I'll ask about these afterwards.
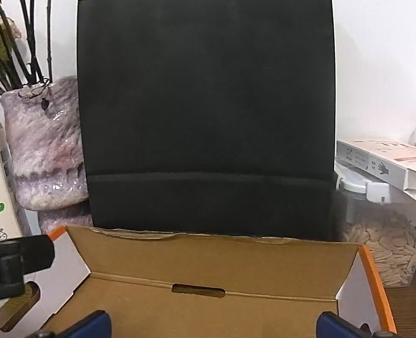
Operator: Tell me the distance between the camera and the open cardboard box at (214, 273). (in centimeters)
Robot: 30.4
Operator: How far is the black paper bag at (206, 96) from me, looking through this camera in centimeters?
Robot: 27.8
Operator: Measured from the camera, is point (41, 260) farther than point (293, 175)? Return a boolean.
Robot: false
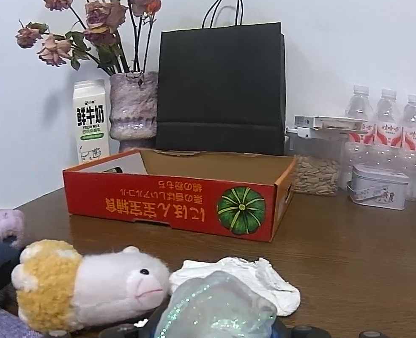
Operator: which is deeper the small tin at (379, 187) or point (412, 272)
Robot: small tin at (379, 187)
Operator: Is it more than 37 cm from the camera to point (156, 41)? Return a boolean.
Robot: true
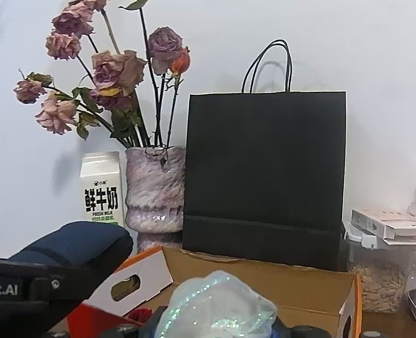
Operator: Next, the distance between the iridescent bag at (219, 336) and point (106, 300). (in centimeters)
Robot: 34.0
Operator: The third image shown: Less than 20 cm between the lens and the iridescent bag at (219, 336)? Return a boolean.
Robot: true
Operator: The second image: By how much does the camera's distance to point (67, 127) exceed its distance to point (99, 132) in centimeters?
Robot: 20.6
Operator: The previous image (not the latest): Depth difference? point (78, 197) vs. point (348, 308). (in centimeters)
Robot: 22.5
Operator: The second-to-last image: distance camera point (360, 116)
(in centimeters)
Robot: 59.8
